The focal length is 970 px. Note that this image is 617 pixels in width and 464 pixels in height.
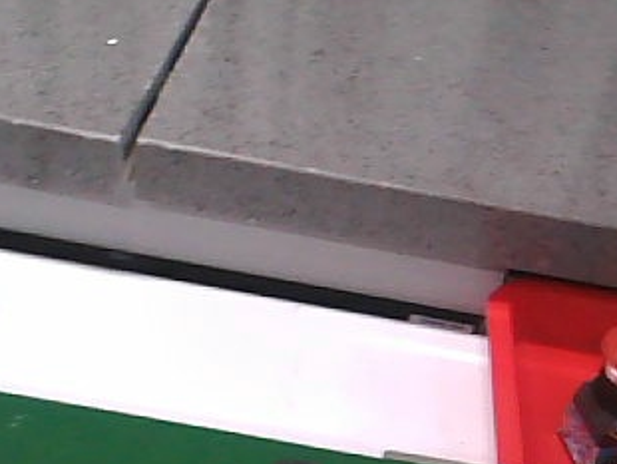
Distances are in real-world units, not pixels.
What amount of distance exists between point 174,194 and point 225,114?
0.055 m

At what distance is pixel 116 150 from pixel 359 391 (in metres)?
0.182

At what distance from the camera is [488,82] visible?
0.622m

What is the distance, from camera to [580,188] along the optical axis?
20.99 inches

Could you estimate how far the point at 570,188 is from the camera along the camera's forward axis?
532 mm

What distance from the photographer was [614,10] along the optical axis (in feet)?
2.445

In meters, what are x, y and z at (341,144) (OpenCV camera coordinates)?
(0.018, -0.048, 0.537)

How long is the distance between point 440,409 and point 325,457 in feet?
0.472

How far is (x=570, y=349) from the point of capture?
560 millimetres

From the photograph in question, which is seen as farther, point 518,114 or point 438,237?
point 518,114

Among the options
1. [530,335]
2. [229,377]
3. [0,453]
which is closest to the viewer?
[0,453]

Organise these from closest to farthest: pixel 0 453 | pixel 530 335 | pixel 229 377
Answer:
pixel 0 453, pixel 229 377, pixel 530 335

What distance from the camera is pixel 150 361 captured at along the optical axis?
0.511 metres

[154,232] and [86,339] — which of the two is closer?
[86,339]

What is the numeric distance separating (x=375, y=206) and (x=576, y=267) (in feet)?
0.366

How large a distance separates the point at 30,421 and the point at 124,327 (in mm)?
155

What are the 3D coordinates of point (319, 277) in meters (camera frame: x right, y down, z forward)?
(0.006, 0.027, 0.568)

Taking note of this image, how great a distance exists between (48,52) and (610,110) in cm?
34.1

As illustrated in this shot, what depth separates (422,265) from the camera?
0.550 m

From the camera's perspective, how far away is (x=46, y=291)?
0.546 meters

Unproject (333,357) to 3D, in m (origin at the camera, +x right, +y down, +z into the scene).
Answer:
(0.014, 0.069, 0.532)

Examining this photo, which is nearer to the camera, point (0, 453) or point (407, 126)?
point (0, 453)

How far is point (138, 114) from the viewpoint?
54.0 cm
